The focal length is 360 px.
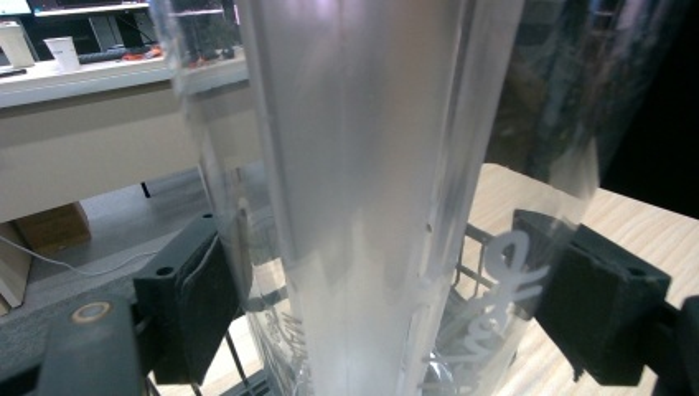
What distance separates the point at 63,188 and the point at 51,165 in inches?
3.56

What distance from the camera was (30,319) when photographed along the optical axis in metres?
1.21

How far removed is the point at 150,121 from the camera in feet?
4.18

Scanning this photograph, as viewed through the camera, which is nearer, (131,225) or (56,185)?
(56,185)

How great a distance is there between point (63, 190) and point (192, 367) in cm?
151.2

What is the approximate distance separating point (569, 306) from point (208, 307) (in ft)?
0.26

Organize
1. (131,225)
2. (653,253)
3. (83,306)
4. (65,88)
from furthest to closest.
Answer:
1. (131,225)
2. (65,88)
3. (653,253)
4. (83,306)

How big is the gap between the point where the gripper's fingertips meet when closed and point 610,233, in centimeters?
40.8

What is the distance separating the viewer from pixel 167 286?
0.06m

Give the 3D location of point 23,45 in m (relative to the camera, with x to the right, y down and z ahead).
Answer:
(-1.202, -0.564, 1.314)

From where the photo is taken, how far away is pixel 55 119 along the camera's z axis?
112.8cm

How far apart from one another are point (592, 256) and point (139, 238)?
1807 mm

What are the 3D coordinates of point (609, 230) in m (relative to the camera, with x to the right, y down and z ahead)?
(0.298, 0.037, 0.408)

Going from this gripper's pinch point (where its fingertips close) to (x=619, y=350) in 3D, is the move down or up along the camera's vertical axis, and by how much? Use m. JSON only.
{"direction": "down", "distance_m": 0.022}

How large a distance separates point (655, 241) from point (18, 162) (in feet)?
5.21

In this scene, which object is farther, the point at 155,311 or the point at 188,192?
the point at 188,192

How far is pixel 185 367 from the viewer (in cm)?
7.0

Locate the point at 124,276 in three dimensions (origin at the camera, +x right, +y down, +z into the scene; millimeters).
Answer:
(-870, 301, 1373)

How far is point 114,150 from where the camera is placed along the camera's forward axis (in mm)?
1256

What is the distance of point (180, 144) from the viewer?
137.2 centimetres

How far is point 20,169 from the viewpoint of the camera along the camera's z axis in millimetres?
1144

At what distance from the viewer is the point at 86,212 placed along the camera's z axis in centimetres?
181.1

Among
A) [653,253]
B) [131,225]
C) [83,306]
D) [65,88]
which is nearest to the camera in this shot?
[83,306]

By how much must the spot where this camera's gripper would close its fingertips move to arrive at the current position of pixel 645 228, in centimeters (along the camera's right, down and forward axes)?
(32.7, 2.7, 29.0)

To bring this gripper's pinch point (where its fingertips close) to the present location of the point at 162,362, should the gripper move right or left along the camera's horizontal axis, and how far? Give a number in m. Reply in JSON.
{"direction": "left", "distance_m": 0.046}

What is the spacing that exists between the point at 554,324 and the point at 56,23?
2.15 meters

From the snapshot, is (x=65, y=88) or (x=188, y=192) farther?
(x=188, y=192)
